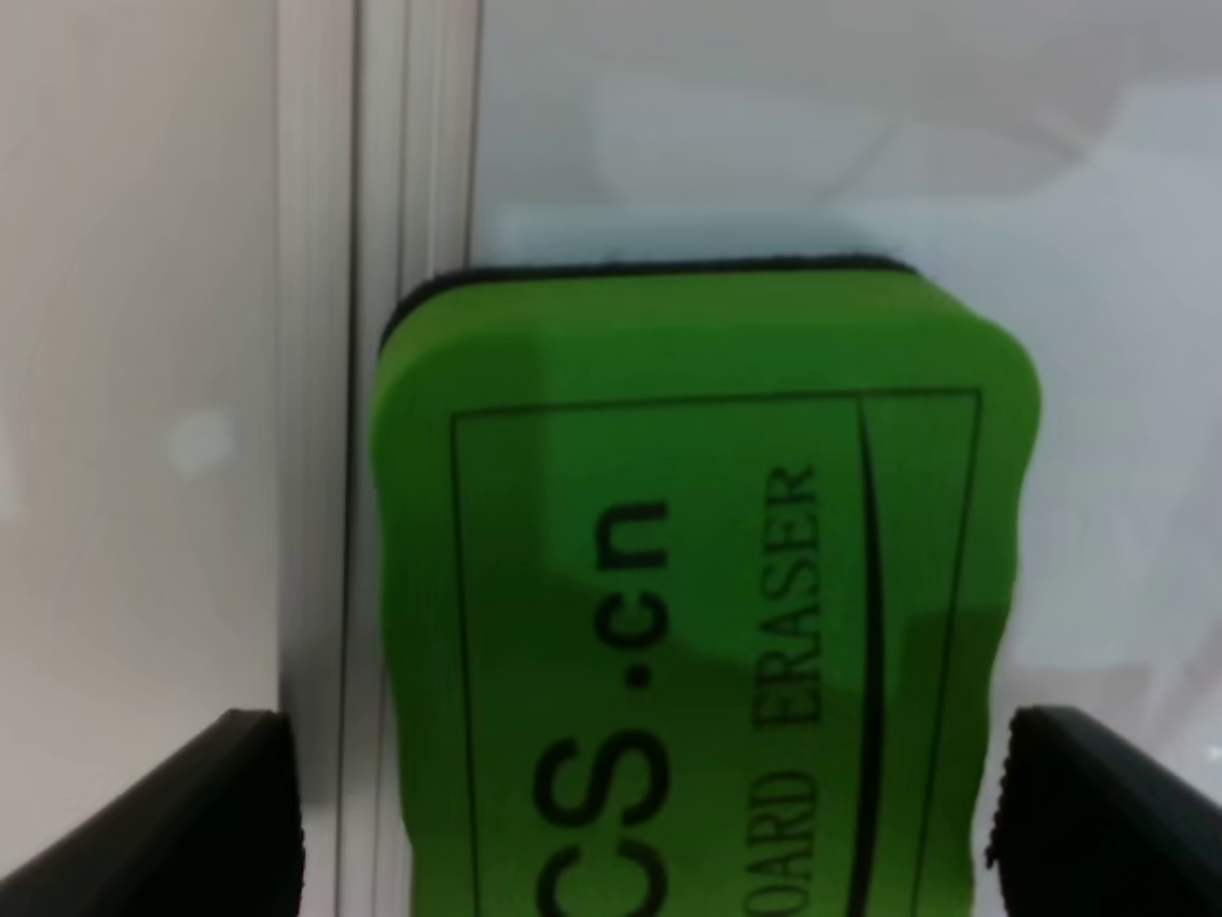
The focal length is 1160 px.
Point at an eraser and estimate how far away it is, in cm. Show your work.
Location: (697, 612)
Edges: (380, 587), (1012, 587)
Span in the image = 1012 - 380 = 632 px
True span ~ 5.7 cm
Depth = focal length * true span / span in the image = 1160 * 5.7 / 632 = 10.5 cm
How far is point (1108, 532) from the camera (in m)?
0.131
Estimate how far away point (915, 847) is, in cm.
11.9
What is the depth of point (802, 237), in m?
0.111
